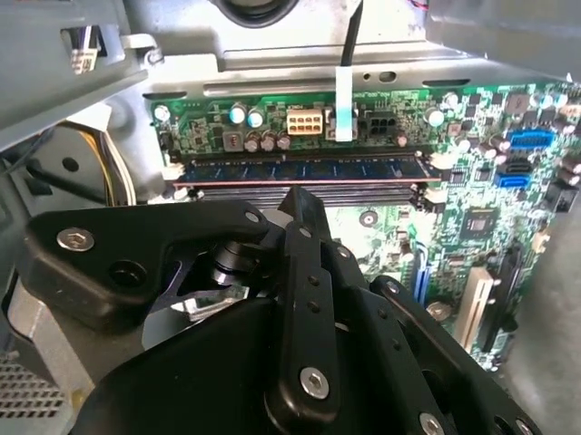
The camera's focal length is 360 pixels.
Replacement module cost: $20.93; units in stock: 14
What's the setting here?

Inside an open computer case

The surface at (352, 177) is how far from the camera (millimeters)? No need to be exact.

180 mm.

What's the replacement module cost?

$20.93

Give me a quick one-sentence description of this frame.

A black robot gripper is positioned over the inside of an open computer case, with a green circuit board, memory slots and some cables in view.

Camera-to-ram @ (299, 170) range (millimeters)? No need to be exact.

187 mm.

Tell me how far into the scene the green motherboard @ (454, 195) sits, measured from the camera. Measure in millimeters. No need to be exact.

222 mm.

